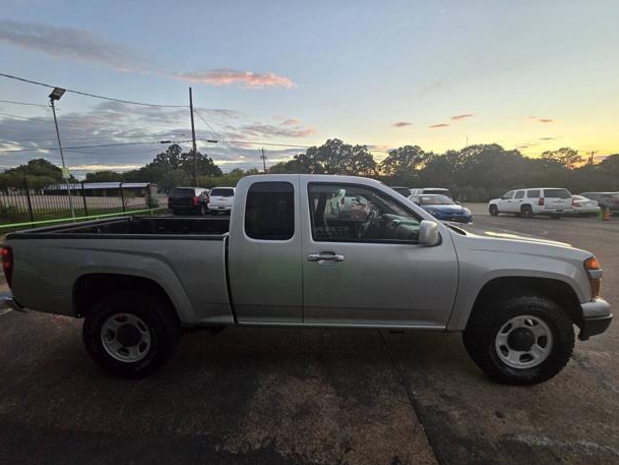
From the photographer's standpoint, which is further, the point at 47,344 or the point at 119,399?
the point at 47,344

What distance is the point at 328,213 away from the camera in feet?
10.4

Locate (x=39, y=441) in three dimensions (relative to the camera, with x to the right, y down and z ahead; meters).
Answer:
(-1.87, 1.44, 2.23)

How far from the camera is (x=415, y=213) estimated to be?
289 centimetres

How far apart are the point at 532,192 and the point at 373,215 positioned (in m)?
20.2

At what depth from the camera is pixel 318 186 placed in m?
3.01

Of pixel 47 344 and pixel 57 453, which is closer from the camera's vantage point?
pixel 57 453

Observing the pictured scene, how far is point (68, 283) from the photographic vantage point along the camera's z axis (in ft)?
9.56

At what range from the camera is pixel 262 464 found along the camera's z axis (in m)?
2.07

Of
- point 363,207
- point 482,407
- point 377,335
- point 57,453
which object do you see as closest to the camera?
point 57,453

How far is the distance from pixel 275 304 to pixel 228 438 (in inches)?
41.0

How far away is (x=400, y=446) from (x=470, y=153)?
7922cm

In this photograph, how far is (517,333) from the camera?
2.90m

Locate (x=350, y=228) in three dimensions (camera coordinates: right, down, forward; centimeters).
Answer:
(41, -4, 327)

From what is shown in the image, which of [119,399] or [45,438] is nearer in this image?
[45,438]

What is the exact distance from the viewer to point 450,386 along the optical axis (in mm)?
2927

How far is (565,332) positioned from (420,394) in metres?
1.34

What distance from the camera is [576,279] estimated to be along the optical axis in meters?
2.82

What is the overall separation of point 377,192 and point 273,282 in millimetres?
1240

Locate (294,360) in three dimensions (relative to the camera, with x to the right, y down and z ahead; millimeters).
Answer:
(-157, 1303, 3317)

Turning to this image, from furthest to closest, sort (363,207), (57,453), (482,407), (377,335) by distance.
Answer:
(377,335), (363,207), (482,407), (57,453)

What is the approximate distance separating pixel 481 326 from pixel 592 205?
21.6 m

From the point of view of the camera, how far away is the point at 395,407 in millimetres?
2632
